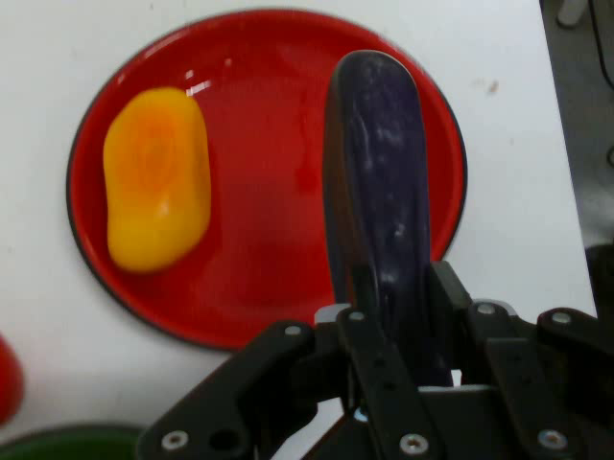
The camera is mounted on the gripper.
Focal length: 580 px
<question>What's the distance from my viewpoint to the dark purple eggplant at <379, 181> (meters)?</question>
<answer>0.196 m.</answer>
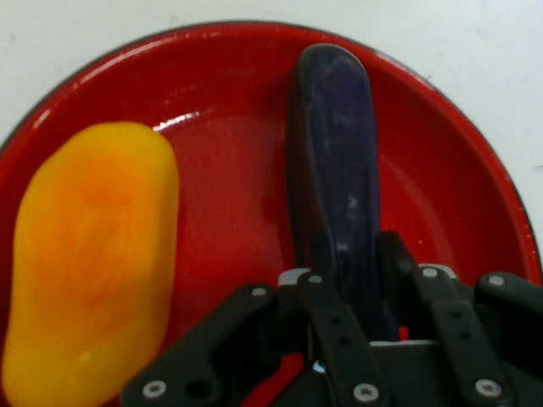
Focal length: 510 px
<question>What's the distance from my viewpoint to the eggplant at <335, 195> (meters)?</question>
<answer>0.195 m.</answer>
